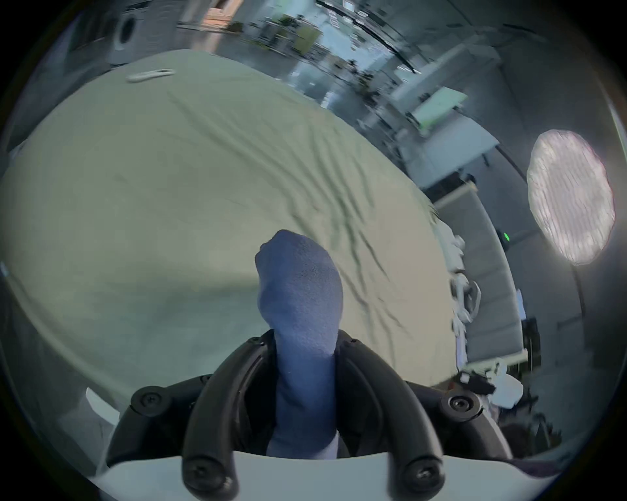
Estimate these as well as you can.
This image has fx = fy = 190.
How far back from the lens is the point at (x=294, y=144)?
roughly 45.5 centimeters
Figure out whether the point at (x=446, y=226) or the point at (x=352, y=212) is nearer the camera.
the point at (x=352, y=212)
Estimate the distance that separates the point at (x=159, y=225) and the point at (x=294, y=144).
roughly 39.6 centimeters
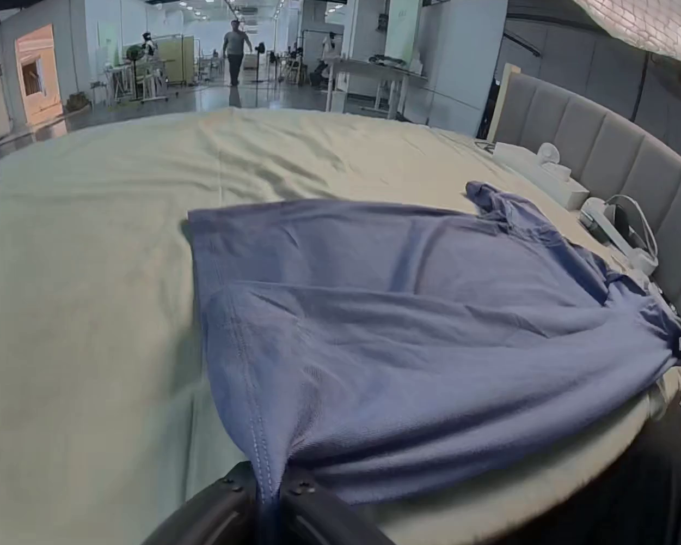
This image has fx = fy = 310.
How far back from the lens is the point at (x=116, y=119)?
roughly 323.1 centimeters
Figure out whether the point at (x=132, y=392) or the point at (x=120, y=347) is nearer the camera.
the point at (x=132, y=392)
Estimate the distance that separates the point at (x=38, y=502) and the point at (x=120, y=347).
roughly 11.7 centimeters
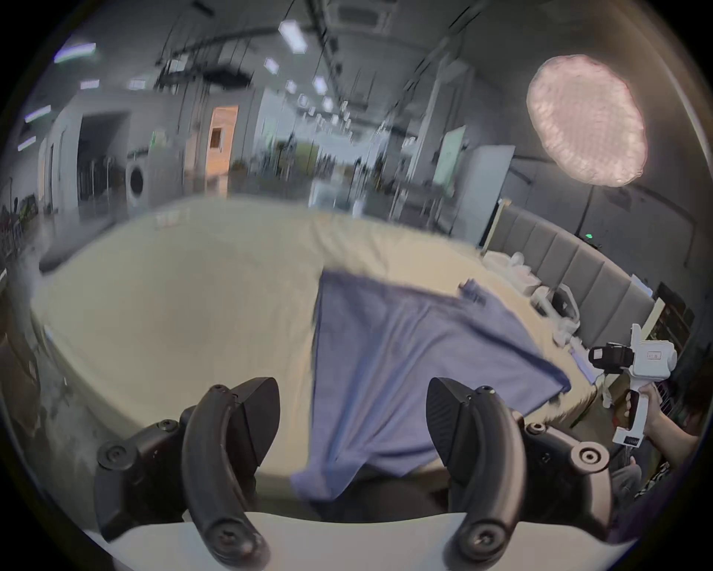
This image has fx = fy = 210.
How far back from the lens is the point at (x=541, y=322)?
roughly 57.5 centimeters
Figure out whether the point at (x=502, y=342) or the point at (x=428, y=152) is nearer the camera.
the point at (x=502, y=342)
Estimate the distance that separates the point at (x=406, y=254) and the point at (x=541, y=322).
roughly 58.7 centimeters
